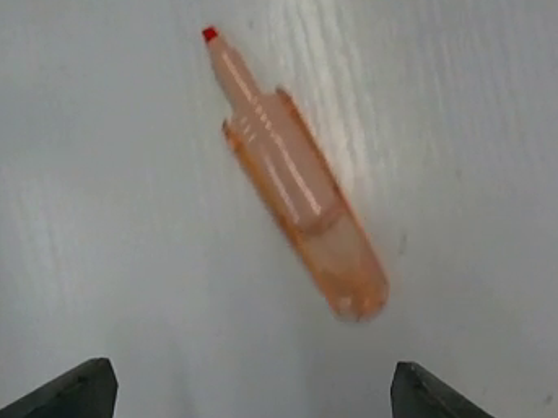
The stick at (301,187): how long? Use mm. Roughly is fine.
118 millimeters.
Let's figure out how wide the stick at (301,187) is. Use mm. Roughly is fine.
27 millimeters.
